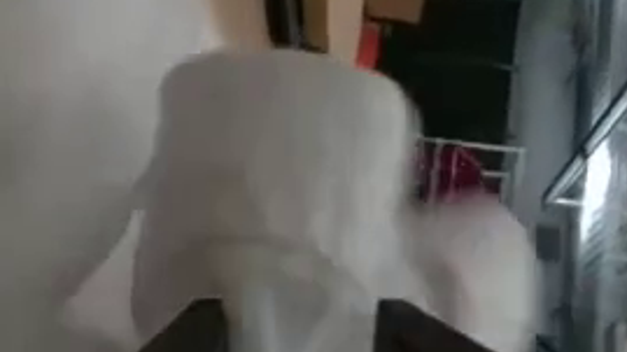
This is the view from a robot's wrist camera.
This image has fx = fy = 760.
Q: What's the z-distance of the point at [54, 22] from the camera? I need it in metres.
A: Maybe 0.238 m.
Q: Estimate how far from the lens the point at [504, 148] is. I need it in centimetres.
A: Looks like 510.2 cm.
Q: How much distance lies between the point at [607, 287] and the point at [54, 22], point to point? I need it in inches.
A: ~184.4 in
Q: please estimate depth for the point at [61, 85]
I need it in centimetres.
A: Its depth is about 24.1 cm.
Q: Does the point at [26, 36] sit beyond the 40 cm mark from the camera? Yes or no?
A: no
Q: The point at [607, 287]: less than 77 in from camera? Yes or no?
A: no
